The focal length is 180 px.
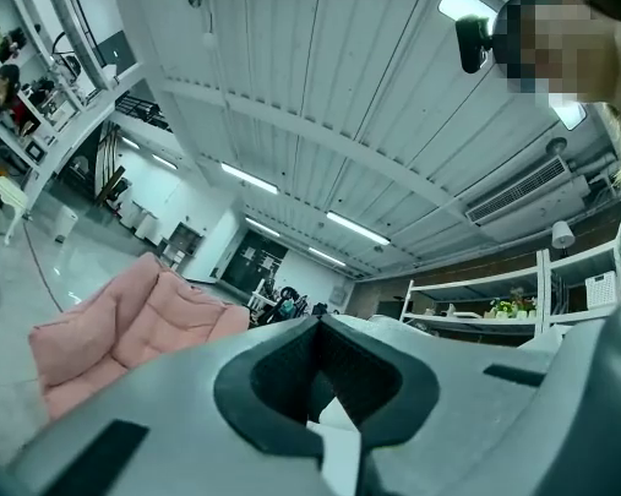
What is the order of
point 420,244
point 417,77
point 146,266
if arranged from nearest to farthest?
point 146,266
point 417,77
point 420,244

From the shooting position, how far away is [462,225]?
2.289 m

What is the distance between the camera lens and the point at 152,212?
13.265 ft

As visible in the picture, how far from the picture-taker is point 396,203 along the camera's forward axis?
8.614ft

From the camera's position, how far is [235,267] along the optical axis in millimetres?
5087

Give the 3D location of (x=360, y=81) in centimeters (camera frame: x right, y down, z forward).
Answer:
(46.9, -154.2, 127.9)

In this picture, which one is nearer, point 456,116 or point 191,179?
point 456,116

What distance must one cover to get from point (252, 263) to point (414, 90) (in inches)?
201.63

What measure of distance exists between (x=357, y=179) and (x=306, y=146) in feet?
2.889

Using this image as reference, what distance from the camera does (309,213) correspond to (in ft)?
13.488

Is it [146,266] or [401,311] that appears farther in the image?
[401,311]

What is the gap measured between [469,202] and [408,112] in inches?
57.19

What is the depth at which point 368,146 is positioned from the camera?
194.5cm

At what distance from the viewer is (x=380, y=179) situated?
234.1 cm

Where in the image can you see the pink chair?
(129,326)

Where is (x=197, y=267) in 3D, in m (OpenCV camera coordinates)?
(-2.969, 0.572, 4.493)

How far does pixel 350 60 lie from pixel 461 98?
3.401ft

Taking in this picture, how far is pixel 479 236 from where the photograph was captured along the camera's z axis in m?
2.270
